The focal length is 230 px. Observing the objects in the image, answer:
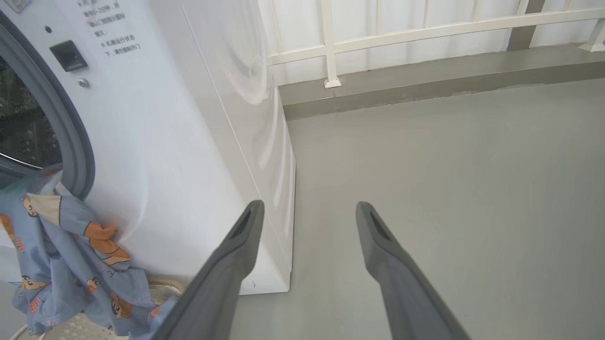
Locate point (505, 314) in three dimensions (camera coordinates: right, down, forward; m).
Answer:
(0.331, 0.233, 0.362)

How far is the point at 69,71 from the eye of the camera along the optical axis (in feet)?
0.626

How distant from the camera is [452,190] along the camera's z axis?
57.1 cm

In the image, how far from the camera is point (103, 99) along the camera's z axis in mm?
208

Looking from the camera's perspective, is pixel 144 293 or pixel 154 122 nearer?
pixel 154 122

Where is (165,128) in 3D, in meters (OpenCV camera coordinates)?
(-0.122, -0.038, 0.209)

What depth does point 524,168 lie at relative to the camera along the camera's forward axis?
579mm

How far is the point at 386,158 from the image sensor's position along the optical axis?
2.324 ft

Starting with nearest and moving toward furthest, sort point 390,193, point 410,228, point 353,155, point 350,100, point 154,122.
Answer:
point 154,122 < point 410,228 < point 390,193 < point 353,155 < point 350,100

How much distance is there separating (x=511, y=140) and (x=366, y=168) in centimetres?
43.5

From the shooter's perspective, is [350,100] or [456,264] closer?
[456,264]

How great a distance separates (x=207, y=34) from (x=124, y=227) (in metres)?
0.278

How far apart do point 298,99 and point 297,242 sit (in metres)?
0.634

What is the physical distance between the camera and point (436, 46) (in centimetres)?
101.0

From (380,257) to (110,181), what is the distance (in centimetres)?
32.6

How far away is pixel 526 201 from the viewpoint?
1.670ft

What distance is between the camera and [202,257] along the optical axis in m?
0.355

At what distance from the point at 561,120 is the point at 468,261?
0.648m

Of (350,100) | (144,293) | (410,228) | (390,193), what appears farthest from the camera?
(350,100)

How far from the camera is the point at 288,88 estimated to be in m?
1.075

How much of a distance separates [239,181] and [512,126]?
0.870 m

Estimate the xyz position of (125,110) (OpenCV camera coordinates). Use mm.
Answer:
(-154, -53, 202)

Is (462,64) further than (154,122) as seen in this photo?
Yes
